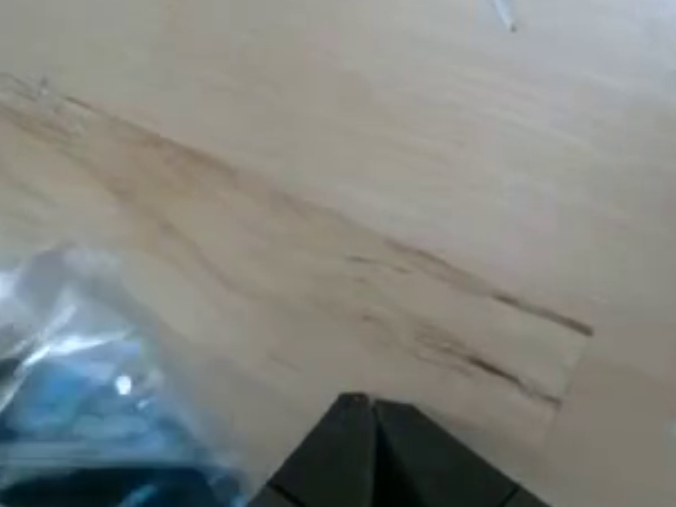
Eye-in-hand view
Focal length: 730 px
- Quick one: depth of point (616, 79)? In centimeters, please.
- 8.3cm
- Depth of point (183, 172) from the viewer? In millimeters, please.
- 116mm
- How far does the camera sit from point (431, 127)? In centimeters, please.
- 9.5cm
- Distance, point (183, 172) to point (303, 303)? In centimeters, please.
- 2.9cm
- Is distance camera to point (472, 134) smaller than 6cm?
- no
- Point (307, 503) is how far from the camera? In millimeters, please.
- 68mm
